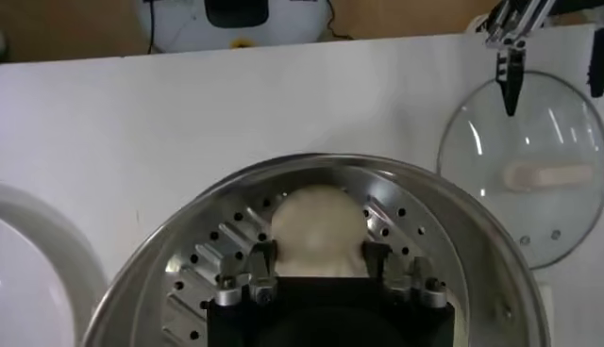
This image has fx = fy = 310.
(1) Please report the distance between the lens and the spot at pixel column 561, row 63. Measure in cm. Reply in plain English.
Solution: The z-distance from the camera to the spot at pixel column 561, row 63 is 45.2 centimetres.
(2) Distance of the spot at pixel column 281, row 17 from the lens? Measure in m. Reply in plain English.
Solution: Relative to the camera, the spot at pixel column 281, row 17 sits at a depth of 0.870 metres.
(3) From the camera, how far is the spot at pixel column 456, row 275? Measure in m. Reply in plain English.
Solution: Looking through the camera, the spot at pixel column 456, row 275 is about 0.267 metres away.
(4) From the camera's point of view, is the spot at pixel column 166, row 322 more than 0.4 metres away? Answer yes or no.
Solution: No.
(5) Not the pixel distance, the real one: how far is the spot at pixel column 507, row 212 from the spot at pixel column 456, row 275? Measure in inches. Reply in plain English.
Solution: Taking depth into account, the spot at pixel column 507, row 212 and the spot at pixel column 456, row 275 are 9.3 inches apart.
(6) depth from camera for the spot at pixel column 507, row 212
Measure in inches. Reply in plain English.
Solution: Along the camera's viewing axis, the spot at pixel column 507, row 212 is 17.3 inches out.
